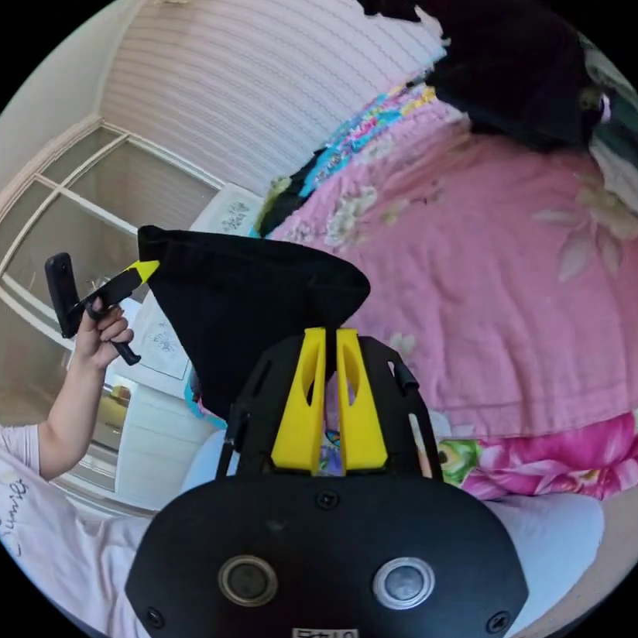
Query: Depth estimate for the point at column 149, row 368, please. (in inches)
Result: The depth is 56.2 inches.
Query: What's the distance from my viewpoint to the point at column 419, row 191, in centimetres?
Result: That's 40.0 centimetres.
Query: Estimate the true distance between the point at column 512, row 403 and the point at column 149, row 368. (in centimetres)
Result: Somewhere around 204.4 centimetres.
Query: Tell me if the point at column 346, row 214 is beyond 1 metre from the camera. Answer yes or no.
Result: No
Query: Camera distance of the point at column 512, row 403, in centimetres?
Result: I'd say 16.0 centimetres.
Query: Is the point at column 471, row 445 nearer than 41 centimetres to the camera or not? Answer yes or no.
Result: Yes
